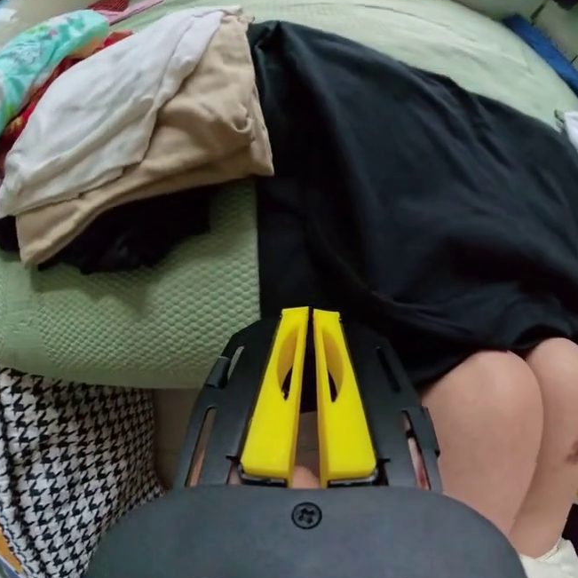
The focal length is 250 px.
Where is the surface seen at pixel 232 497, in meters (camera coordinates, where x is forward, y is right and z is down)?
(0.044, -0.015, 0.048)

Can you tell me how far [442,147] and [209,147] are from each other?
0.782ft

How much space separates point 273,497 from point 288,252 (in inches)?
7.34

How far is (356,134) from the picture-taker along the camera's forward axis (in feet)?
0.710

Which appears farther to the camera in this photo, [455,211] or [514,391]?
[455,211]

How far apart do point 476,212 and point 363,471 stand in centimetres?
26.8

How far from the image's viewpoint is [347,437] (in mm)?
63

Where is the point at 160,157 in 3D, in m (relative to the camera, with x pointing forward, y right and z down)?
(0.165, -0.098, -0.102)

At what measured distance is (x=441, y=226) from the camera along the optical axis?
0.678 feet

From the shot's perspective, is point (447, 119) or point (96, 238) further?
point (447, 119)

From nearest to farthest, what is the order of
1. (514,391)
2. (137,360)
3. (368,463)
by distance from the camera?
(368,463)
(514,391)
(137,360)

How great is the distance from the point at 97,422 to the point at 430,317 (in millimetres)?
561

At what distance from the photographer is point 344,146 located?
8.16 inches

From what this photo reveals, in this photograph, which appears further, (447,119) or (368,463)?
(447,119)

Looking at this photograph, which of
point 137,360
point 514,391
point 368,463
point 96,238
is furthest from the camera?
point 137,360

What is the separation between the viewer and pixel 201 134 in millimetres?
161

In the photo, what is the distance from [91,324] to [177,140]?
0.188 metres

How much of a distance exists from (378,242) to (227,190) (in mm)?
146

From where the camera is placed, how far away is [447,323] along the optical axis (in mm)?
176

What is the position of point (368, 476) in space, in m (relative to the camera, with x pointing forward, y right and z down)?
(0.054, 0.022, 0.052)

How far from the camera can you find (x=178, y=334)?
211 millimetres

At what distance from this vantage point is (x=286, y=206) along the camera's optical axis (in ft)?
0.708

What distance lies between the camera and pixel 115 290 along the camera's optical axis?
20.8 centimetres
